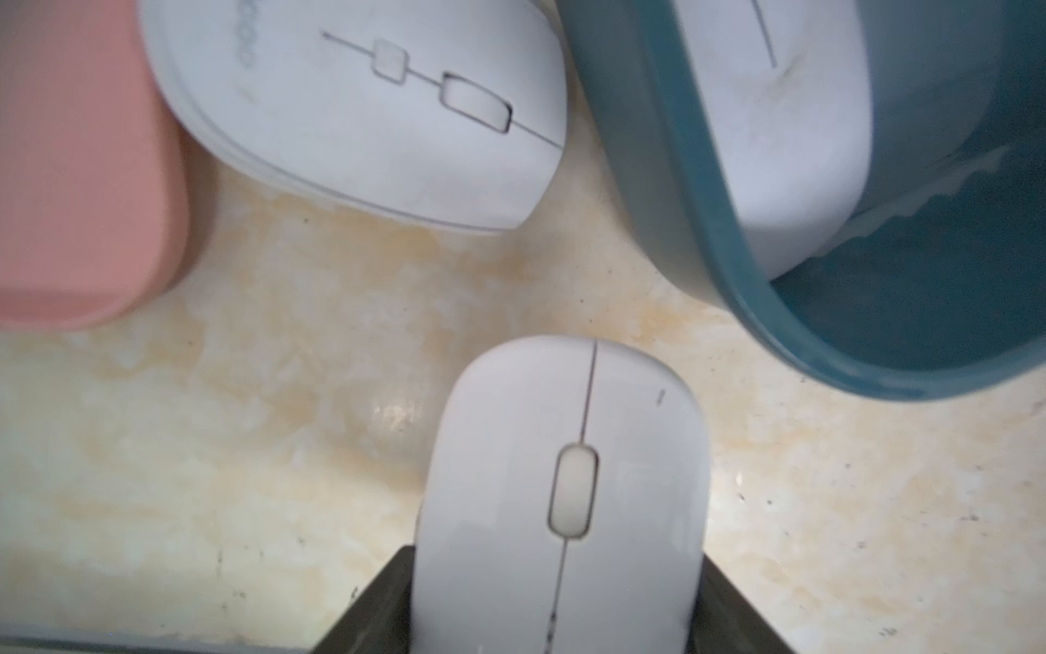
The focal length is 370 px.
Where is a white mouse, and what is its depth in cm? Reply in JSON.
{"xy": [564, 509], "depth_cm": 7.1}
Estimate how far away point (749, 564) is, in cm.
14.9
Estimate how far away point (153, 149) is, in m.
0.09
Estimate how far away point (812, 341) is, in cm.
6.1
